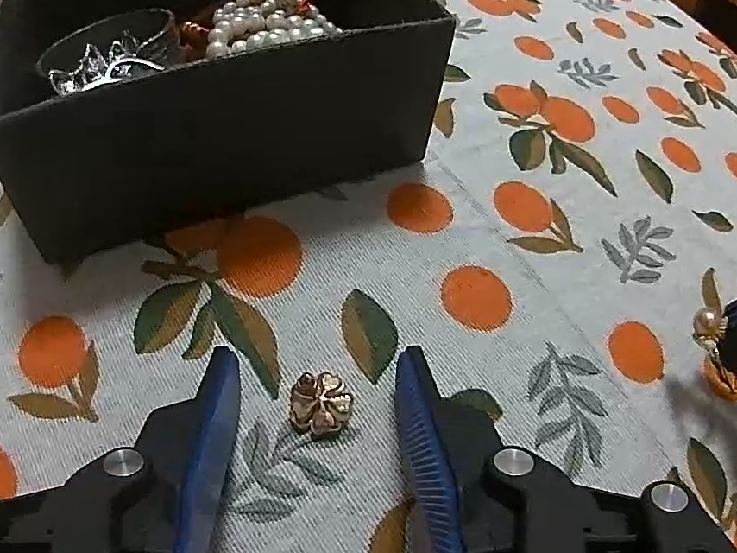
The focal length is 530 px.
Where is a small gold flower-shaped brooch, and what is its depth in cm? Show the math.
Location: (321, 403)
Opposite edges: (320, 372), (320, 439)
Span in the image = 439 - 372 = 67 px
True span ≈ 1.6 cm
Distance from the camera = focal length * true span / span in the image = 530 * 1.6 / 67 = 12.7 cm
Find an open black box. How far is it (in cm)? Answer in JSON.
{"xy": [226, 126], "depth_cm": 13.4}
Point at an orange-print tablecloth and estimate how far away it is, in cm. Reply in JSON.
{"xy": [537, 247], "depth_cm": 16.0}
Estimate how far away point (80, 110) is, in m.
0.112
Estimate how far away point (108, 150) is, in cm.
12.4
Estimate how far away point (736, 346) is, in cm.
10.9
